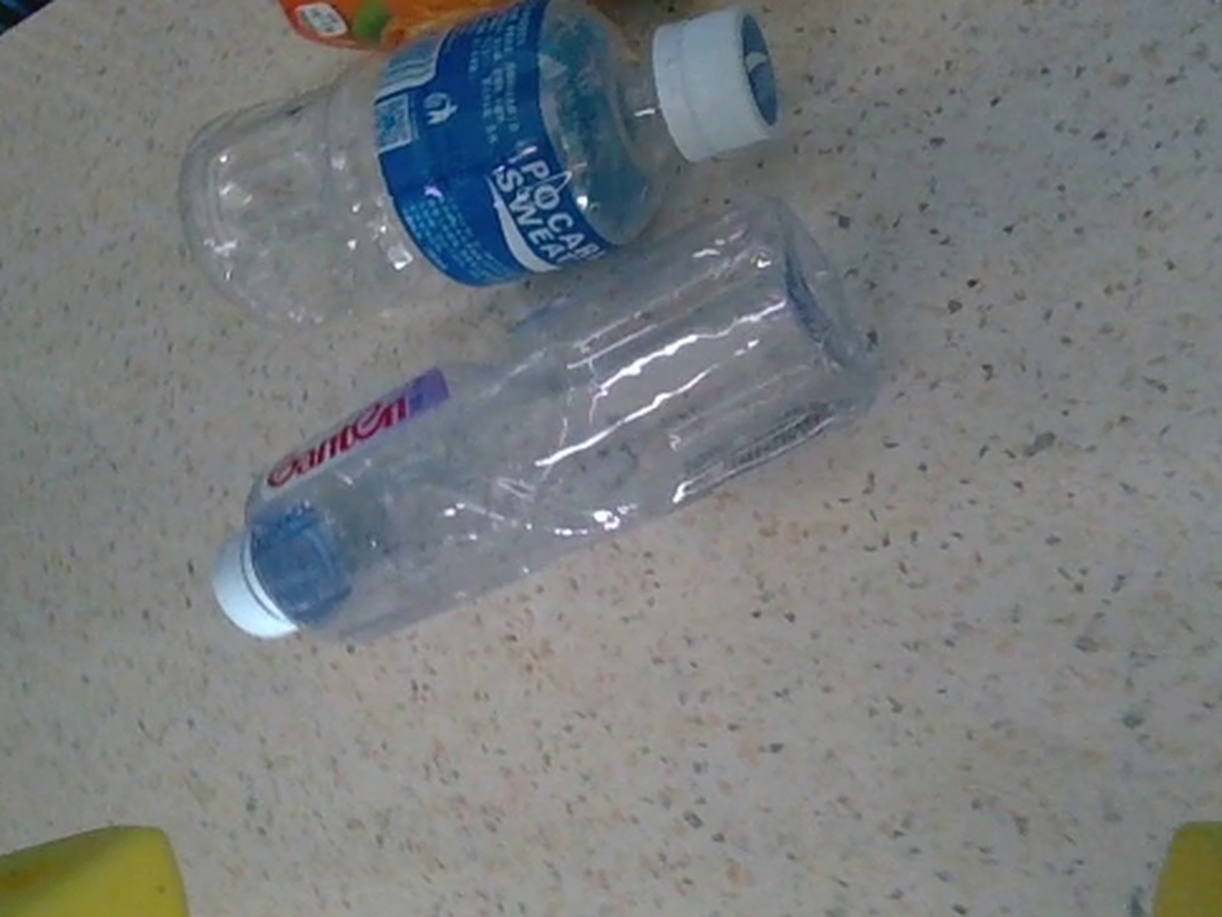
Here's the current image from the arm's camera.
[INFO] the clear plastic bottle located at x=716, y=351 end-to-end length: 18 cm
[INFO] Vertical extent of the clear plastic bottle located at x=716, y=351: 5 cm
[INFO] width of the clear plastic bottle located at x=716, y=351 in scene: 5 cm
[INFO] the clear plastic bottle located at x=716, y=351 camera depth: 22 cm
